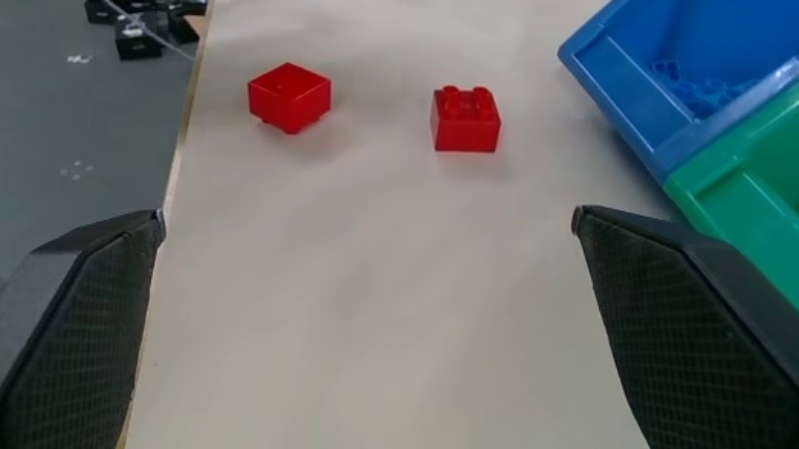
Do you know how wide the red block near [289, 96] is? Tell me briefly.

Maybe 4.2 cm.

distance camera the red block near [289, 96]
Tell me briefly.

Close to 32.0 cm.

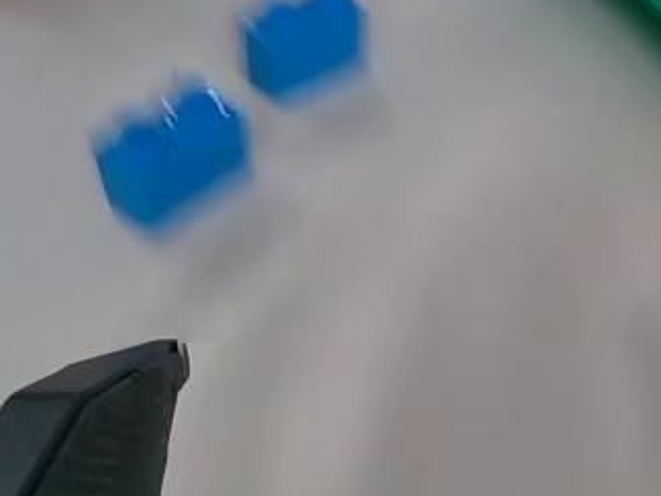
Do you know how wide the small blue block near [300, 43] is? Tell me briefly.

Maybe 2.2 cm.

distance camera the small blue block near [300, 43]
Tell me briefly.

Close to 21.3 cm.

